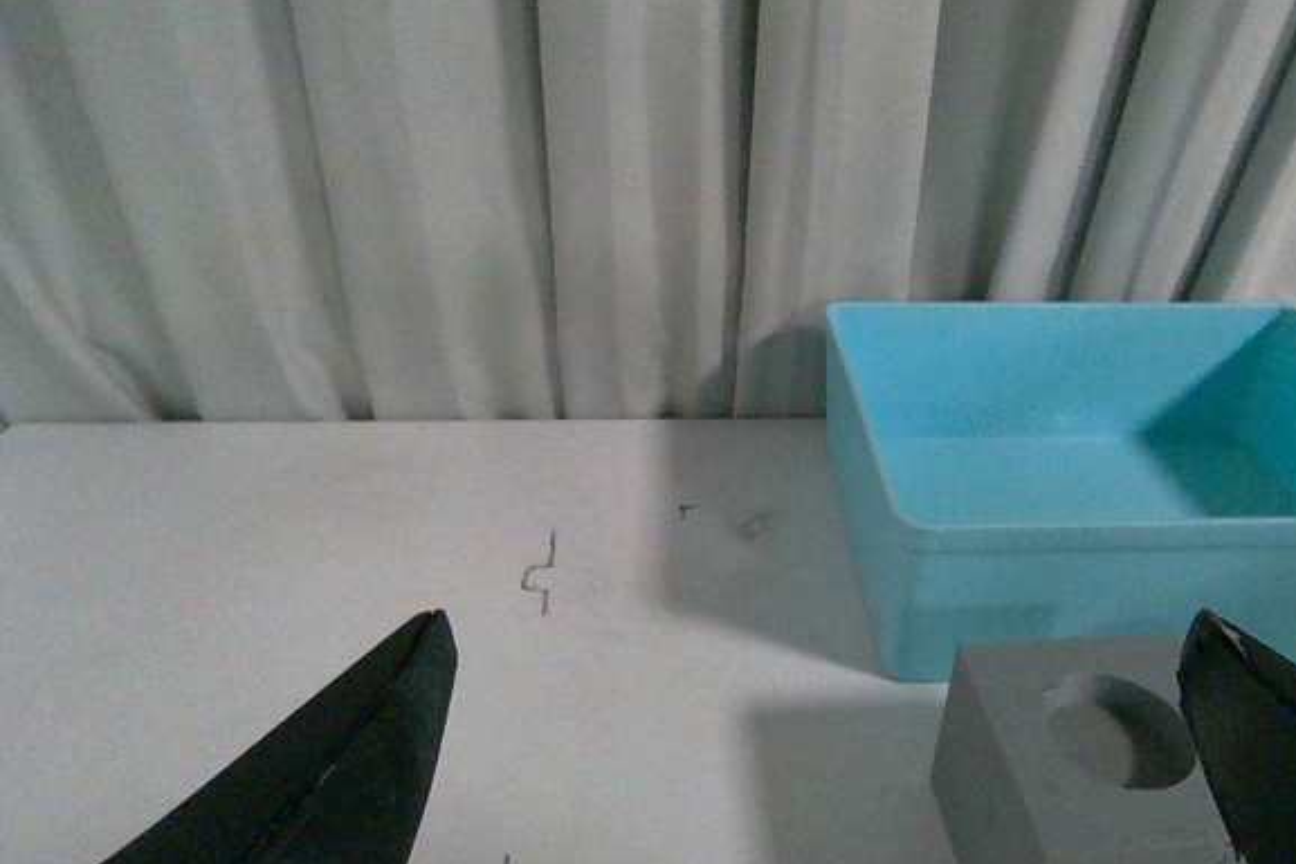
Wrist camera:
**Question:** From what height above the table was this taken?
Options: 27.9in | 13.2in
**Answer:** 13.2in

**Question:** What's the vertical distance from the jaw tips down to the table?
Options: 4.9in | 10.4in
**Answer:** 10.4in

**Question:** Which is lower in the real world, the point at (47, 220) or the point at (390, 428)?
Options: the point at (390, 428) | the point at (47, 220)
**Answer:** the point at (390, 428)

